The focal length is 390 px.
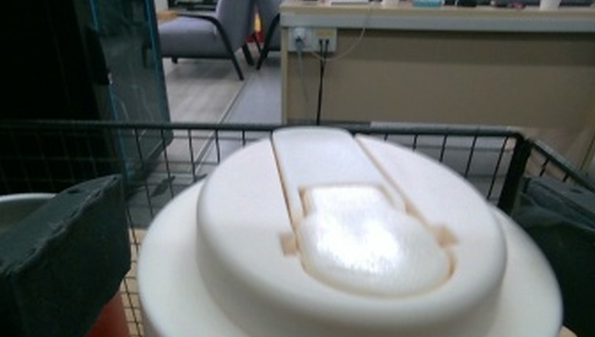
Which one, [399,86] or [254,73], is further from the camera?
[254,73]

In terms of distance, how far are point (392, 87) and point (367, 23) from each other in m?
0.249

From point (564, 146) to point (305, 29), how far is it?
45.53 inches

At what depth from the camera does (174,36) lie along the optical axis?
109.74 inches

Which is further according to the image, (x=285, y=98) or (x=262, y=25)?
(x=262, y=25)

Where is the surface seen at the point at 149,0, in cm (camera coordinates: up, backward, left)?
(70.1, -157.3, 61.9)

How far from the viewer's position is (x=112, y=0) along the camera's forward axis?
4.225 feet

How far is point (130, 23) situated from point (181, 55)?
147.8 cm

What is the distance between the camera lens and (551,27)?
1.289m

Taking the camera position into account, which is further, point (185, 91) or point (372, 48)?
point (185, 91)

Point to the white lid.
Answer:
(353, 243)

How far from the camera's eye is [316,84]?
1.408 meters

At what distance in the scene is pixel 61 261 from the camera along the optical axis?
6.3cm

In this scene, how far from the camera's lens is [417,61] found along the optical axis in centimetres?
136.5

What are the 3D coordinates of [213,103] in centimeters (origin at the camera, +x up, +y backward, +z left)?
(42.3, -249.5, 55.1)

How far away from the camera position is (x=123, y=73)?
140.0 centimetres

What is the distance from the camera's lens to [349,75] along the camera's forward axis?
139.2 centimetres

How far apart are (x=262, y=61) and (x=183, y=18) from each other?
722 mm
